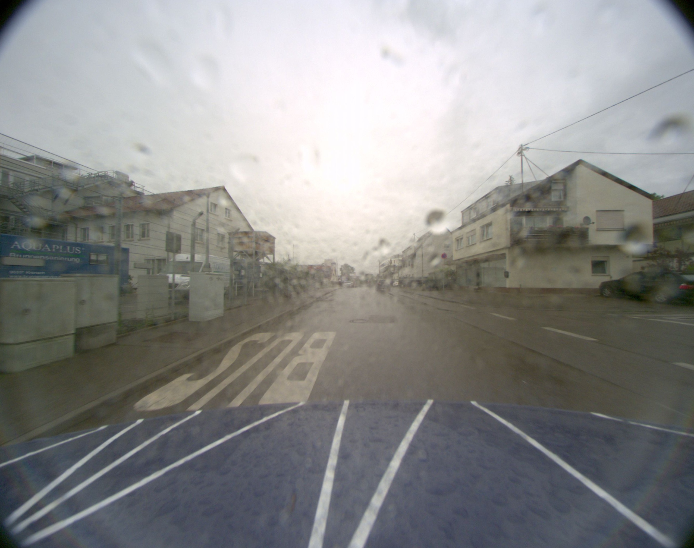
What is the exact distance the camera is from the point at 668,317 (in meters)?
10.6

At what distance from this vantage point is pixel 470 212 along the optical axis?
84.2 feet

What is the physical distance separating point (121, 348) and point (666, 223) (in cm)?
3566

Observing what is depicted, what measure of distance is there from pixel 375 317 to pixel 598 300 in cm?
1553

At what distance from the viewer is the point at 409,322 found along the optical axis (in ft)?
29.6

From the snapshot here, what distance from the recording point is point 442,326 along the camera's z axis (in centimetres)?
838

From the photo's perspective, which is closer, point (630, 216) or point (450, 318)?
point (450, 318)

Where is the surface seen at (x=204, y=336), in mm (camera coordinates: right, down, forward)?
(-3789, 1658, 6579)

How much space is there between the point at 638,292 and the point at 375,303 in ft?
49.2

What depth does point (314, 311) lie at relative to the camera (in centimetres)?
1194

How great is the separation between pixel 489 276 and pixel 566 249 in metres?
5.50

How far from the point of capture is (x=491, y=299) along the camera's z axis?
16.3 metres

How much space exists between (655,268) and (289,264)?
80.5 feet

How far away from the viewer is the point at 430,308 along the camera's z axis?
13103 millimetres

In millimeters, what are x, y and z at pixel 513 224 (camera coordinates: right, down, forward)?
(14969, -4401, 22199)

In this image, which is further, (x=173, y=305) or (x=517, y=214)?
(x=517, y=214)

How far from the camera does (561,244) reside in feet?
54.5

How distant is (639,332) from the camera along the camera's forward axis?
7441mm

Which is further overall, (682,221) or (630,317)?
(682,221)

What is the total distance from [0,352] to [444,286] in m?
29.5

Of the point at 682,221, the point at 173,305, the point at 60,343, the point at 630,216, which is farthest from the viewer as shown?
the point at 682,221

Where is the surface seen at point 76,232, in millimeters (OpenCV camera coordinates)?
(-26047, -3998, 23909)

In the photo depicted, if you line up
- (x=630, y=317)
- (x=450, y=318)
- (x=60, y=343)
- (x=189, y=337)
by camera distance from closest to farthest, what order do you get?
(x=60, y=343)
(x=189, y=337)
(x=450, y=318)
(x=630, y=317)
